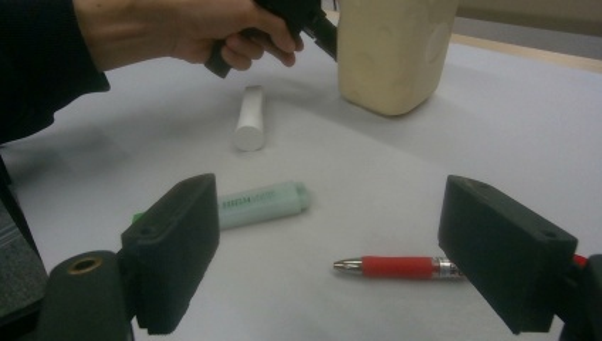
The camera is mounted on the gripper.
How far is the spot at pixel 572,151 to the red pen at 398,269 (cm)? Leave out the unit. 19.3
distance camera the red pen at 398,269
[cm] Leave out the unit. 17.2
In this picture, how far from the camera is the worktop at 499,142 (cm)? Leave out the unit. 26.0
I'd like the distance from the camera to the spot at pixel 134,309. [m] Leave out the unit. 0.065
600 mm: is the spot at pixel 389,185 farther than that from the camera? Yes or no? no
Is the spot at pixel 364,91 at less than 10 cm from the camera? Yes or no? no
